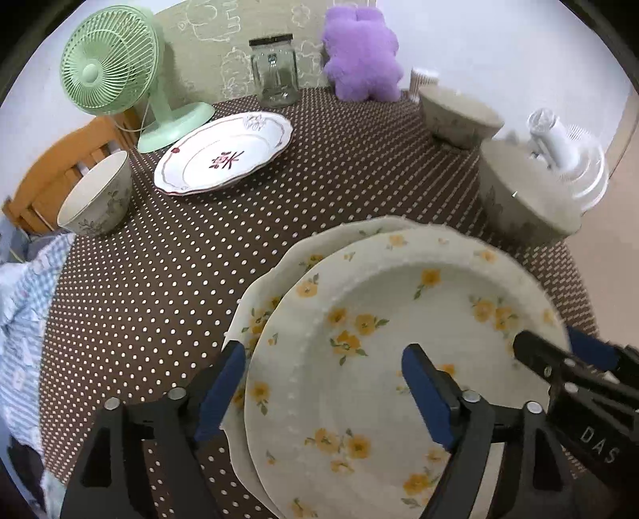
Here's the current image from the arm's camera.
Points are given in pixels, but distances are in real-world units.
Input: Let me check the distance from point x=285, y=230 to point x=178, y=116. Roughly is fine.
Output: 0.39 meters.
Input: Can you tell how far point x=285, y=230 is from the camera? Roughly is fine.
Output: 0.21 meters.
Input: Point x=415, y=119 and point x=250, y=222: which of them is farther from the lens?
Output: Point x=415, y=119.
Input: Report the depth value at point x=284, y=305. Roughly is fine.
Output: 0.13 meters.
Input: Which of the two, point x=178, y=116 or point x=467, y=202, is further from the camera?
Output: Point x=178, y=116.
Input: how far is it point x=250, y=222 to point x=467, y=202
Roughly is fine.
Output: 0.22 meters.
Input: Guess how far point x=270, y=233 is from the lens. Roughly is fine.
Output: 0.21 meters.
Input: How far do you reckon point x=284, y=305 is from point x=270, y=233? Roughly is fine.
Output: 0.09 meters.
